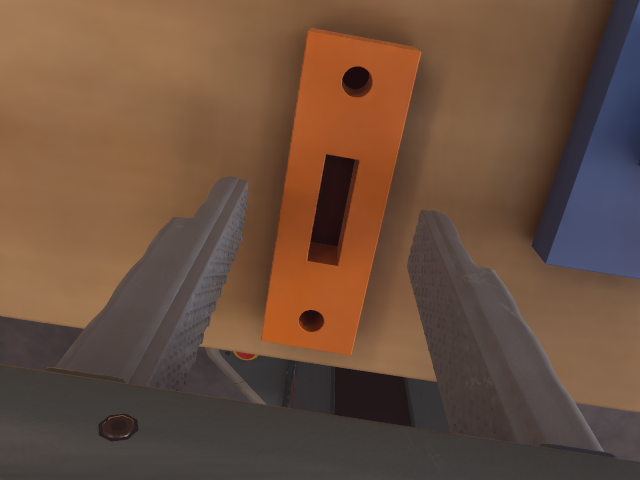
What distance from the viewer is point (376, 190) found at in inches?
8.42

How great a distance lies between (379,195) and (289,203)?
0.114 feet

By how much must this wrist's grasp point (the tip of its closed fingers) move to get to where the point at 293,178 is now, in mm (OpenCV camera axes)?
(-14, -18, 5)

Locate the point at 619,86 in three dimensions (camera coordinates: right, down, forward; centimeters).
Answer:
(10.4, -5.3, 19.5)

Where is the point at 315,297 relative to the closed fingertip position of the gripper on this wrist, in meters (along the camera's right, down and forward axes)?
(-0.006, 0.030, 0.025)

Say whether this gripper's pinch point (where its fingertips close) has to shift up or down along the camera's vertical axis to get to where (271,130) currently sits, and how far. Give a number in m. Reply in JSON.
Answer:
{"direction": "up", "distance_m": 0.038}

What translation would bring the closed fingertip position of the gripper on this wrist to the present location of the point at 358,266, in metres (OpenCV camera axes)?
(0.012, 0.017, 0.019)

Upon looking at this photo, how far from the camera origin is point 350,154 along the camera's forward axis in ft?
0.685

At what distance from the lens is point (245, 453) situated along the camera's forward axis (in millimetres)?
69

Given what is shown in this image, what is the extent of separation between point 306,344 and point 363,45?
12.4cm

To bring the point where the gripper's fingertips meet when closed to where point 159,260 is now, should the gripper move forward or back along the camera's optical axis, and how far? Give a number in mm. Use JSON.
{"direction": "back", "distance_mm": 74}

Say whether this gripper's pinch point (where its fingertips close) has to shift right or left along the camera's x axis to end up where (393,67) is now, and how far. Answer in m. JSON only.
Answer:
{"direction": "right", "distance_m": 0.022}

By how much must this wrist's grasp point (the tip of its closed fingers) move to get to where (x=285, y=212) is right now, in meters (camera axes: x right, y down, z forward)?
(-0.017, -0.005, 0.010)

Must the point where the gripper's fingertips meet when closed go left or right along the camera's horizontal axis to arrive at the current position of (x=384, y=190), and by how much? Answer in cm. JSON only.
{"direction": "right", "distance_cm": 2.1}

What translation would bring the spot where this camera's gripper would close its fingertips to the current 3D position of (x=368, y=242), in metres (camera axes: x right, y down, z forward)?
(0.016, 0.007, 0.014)

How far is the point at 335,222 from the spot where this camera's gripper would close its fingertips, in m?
0.033

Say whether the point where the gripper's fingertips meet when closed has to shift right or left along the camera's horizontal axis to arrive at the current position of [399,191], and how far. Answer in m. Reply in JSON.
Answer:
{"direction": "right", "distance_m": 0.030}

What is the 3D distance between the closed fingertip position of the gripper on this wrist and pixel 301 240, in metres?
0.020

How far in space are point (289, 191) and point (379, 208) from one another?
35 mm

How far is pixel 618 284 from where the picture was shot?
0.816ft
